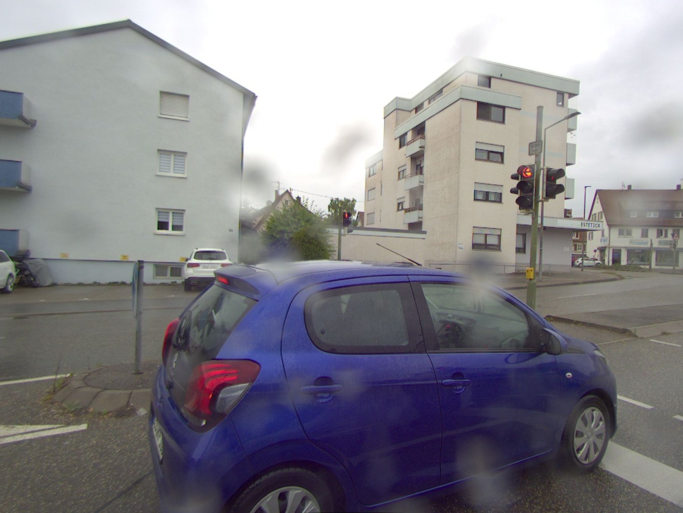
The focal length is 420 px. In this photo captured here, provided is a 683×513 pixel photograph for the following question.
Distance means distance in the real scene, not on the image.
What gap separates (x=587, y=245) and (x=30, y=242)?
8079cm

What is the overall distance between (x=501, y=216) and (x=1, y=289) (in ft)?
92.5

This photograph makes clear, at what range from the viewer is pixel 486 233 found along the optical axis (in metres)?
30.1

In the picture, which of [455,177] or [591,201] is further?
[591,201]

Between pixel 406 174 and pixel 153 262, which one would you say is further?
pixel 406 174

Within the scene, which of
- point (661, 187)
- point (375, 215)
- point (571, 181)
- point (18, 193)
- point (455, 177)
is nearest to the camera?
point (18, 193)

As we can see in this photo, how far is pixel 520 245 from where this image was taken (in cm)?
3307

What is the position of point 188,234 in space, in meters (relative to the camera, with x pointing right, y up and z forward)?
(-7.27, 1.02, 20.24)

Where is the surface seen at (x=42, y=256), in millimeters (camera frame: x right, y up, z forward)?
(-12889, 3, 18523)

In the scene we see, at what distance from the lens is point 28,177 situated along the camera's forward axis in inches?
720

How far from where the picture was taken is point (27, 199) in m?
18.3

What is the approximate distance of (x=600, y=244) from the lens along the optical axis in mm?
67764

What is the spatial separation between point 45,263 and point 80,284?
60.6 inches

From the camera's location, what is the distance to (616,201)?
68.7m

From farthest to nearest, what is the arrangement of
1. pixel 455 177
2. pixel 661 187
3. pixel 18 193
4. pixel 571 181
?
pixel 661 187 → pixel 571 181 → pixel 455 177 → pixel 18 193

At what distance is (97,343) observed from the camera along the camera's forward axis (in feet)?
62.4

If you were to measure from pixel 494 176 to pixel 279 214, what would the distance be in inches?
723

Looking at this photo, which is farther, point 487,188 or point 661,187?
point 661,187

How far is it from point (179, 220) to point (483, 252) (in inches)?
800

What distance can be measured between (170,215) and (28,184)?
5610 millimetres

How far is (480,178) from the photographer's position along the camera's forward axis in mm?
29650

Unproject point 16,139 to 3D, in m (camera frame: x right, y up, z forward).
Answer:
(-13.63, 4.72, 18.12)

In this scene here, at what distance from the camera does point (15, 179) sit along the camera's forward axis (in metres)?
17.2
